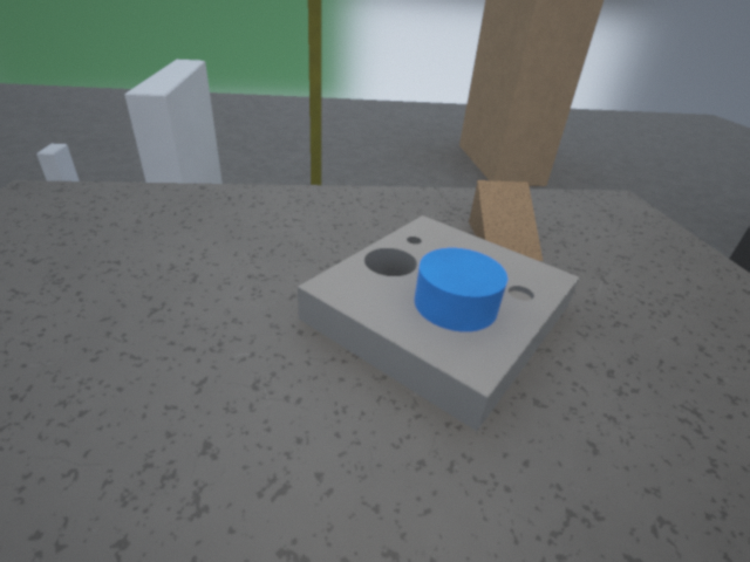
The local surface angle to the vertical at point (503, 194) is 58 degrees.
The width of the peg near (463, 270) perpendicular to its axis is 5.3 cm.
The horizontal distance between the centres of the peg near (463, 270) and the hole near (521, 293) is 4.9 cm.
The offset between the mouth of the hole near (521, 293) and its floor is 0.5 cm.
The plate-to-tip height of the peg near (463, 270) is 2.6 cm.
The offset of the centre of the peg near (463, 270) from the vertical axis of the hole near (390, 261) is 6.1 cm.
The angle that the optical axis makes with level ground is 35 degrees.
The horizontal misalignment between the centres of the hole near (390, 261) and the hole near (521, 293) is 9.2 cm.
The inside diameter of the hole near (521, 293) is 1.7 cm.
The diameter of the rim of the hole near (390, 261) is 3.8 cm.
